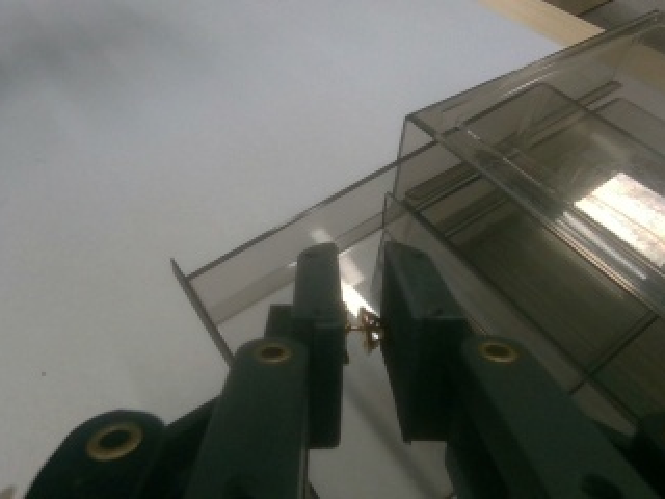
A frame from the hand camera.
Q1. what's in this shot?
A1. A dark two-jaw gripper holds a small gold-coloured piece over an open compartment of a clear, smoky plastic organizer on a pale surface.

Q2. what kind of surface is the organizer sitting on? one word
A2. Table

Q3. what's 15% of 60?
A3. It's 9

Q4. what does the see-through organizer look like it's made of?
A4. It looks like clear, slightly smoky plastic.

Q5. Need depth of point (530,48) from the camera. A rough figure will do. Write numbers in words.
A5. Fourteen inches

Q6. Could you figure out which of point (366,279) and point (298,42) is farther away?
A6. Point (298,42)

